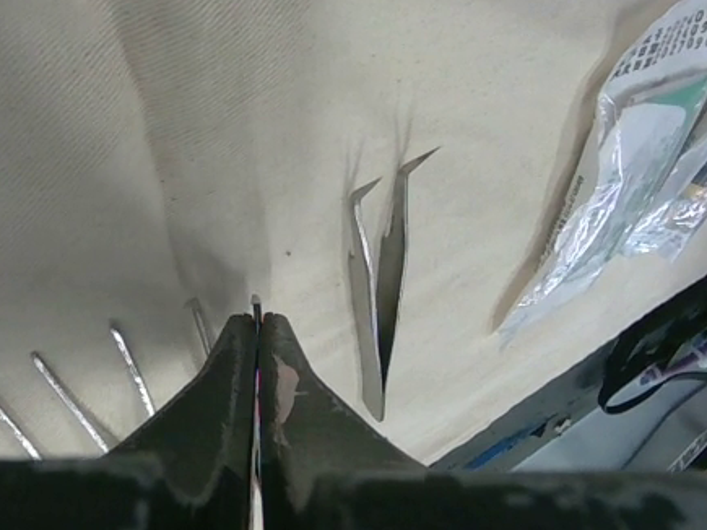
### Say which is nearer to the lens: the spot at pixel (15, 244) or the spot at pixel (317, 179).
The spot at pixel (15, 244).

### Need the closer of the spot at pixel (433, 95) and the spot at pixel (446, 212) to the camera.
The spot at pixel (433, 95).

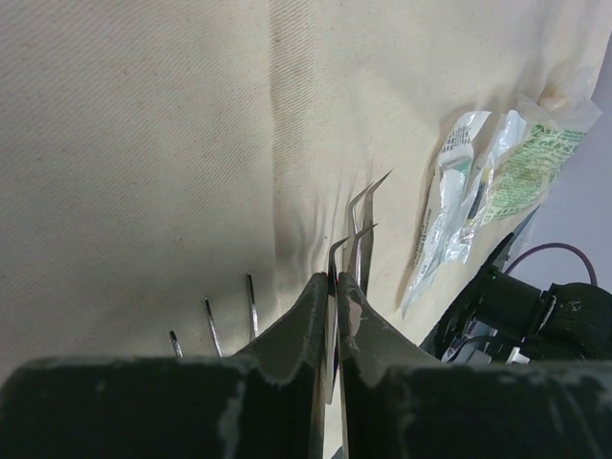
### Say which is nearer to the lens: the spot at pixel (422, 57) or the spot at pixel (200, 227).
The spot at pixel (200, 227).

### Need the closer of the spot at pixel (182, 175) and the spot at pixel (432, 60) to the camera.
The spot at pixel (182, 175).

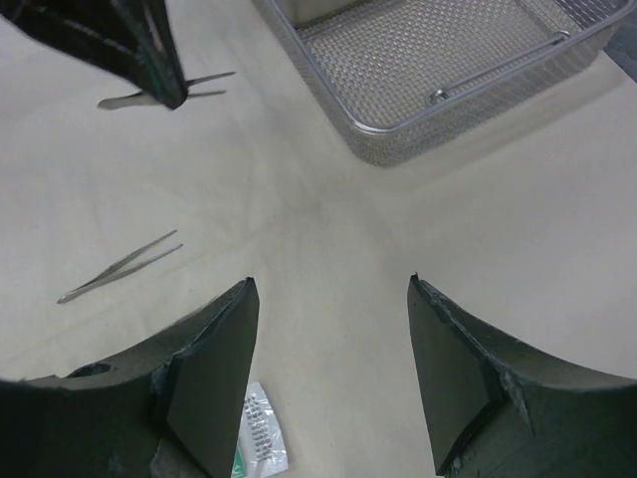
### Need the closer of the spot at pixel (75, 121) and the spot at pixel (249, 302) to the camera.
The spot at pixel (249, 302).

